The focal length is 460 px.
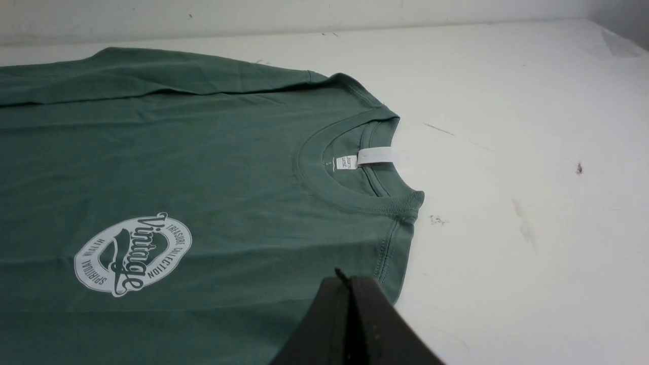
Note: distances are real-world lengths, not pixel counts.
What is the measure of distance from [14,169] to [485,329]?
0.46 metres

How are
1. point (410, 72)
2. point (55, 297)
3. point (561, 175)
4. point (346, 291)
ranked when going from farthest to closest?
point (410, 72) → point (561, 175) → point (55, 297) → point (346, 291)

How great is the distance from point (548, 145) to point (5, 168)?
57.7cm

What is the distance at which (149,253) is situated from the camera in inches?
14.44

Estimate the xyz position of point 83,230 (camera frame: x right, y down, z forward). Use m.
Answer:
(-0.212, 0.034, 0.392)

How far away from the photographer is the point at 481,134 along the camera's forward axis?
1.795ft

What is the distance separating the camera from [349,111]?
1.934 ft

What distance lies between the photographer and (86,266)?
0.36 metres

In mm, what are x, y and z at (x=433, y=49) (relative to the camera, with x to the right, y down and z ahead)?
(166, -236, 773)

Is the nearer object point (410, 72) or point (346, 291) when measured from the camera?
point (346, 291)

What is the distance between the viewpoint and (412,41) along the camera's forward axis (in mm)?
811

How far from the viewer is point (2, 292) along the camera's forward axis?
1.087 ft

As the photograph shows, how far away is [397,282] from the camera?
0.36m

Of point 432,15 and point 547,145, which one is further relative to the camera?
point 432,15

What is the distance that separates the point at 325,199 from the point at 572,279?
8.51 inches

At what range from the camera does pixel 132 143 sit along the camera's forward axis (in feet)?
1.69

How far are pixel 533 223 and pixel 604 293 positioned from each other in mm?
83

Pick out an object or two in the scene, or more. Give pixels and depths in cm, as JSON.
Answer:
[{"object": "collar", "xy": [355, 201], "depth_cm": 43.4}]
